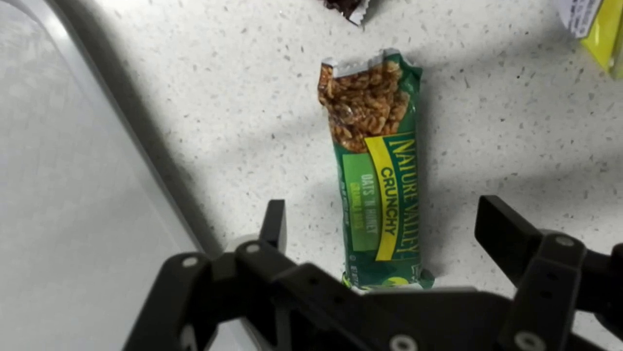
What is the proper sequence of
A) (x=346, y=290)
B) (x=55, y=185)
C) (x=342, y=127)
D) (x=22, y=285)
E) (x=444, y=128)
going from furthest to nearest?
(x=22, y=285) → (x=55, y=185) → (x=444, y=128) → (x=342, y=127) → (x=346, y=290)

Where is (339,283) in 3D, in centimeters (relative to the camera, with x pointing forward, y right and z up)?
(8.8, 0.6, -2.8)

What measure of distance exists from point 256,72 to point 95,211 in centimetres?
12.7

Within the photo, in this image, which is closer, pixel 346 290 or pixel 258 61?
pixel 346 290

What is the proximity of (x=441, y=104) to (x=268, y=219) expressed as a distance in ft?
0.340

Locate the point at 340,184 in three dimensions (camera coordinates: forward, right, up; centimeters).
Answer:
(17.2, 1.3, -0.6)

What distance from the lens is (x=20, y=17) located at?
0.170m

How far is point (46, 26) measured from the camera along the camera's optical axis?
15.7 cm

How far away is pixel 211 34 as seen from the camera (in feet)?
0.558

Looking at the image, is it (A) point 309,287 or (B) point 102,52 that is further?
(B) point 102,52

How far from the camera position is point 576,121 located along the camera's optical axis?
176 mm

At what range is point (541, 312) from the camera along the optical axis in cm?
7.6

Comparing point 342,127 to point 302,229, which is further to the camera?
point 302,229

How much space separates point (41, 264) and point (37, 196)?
49 millimetres

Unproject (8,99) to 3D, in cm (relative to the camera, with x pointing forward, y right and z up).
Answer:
(18.5, -16.0, 3.8)

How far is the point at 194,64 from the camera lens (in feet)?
0.577

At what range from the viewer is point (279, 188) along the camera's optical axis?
19.8 centimetres

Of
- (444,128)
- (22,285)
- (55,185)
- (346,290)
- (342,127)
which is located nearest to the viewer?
(346,290)

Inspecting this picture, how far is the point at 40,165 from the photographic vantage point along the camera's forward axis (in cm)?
19.9

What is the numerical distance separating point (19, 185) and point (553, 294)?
0.256 meters

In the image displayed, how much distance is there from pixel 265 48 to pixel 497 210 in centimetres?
12.5

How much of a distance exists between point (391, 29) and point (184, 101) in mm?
108

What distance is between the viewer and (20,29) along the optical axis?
0.172 m
